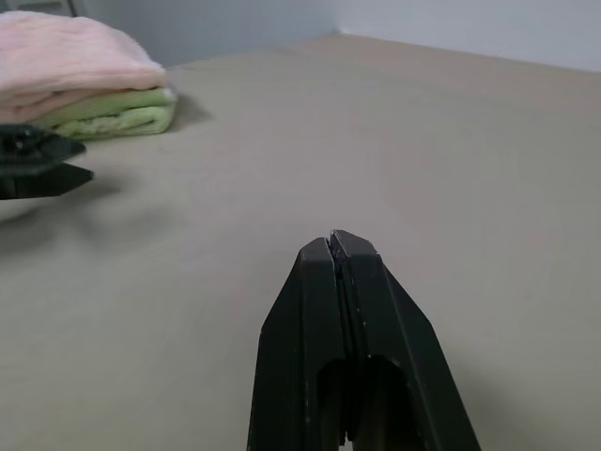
**Question:** In this picture, how far from the camera is the towel @ (66, 56)? Report lengths in mm.
**Answer:** The towel @ (66, 56) sits about 366 millimeters away.

**Question:** What's the range from the camera to the point at (114, 144)? Report lengths in mm.
**Answer:** It's about 388 millimeters away.

**Question:** Need depth of the point at (21, 115) from the camera. Report lengths in mm.
**Answer:** That's 352 millimeters.

**Question:** Estimate how far from the lens the point at (152, 80) is. Report lengths in mm.
**Answer:** I'd estimate 386 millimeters.

**Question:** how much further back is the point at (309, 40) compared to the point at (179, 267)
Report lengths in mm.
**Answer:** Close to 567 millimeters.

**Question:** Which sits further from the lens, the point at (124, 181) or the point at (44, 125)?
**Answer:** The farther one is the point at (44, 125).

**Question:** What is the true 3D distance from the point at (179, 267) to the towel @ (66, 56)? Report lengths in mm.
**Answer:** ~290 millimeters

**Question:** distance from the point at (44, 125) to the point at (114, 144)? Report lengths in mm.
**Answer:** I get 67 millimeters.

